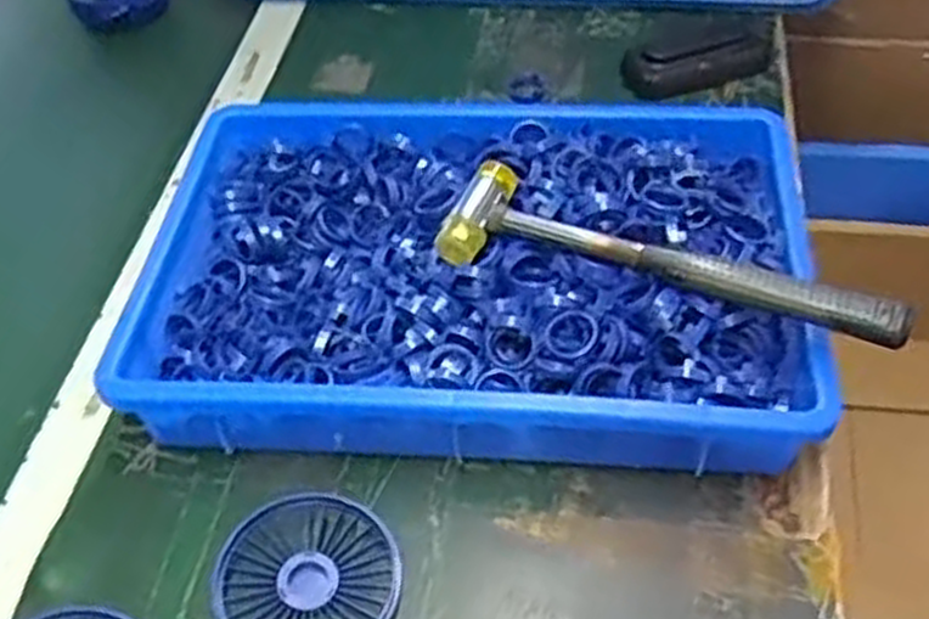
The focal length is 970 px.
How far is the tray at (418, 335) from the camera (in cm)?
56.2
